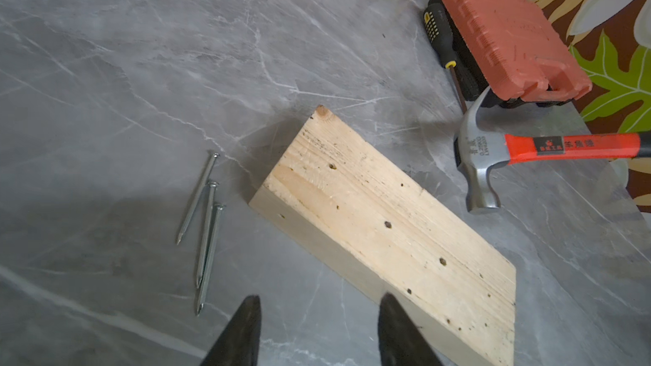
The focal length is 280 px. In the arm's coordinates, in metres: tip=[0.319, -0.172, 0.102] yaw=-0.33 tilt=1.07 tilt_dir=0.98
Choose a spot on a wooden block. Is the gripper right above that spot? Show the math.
Wooden block: pixel (388, 226)
Where the gripper would land: (252, 322)
Offset right in the picture ≈ 0.076 m
Offset up in the picture ≈ 0.052 m
Picture right, in the arm's axes = (cos(yaw), sin(yaw)) = (cos(-0.33), sin(-0.33)) = (0.946, -0.324)
Picture up, in the arm's axes = (-sin(yaw), cos(yaw)) = (0.324, 0.946)
Move = offset right × picture right + offset up × picture up = 0.076 × (0.946, -0.324) + 0.052 × (0.324, 0.946) = (0.089, 0.025) m
Target = tip + move = (0.319, -0.172) + (0.089, 0.025) = (0.408, -0.147) m
Length of the move = √(0.089² + 0.025²) = 0.092 m
Lined up (within 0.02 m)? 0.092 ≥ 0.02, so no
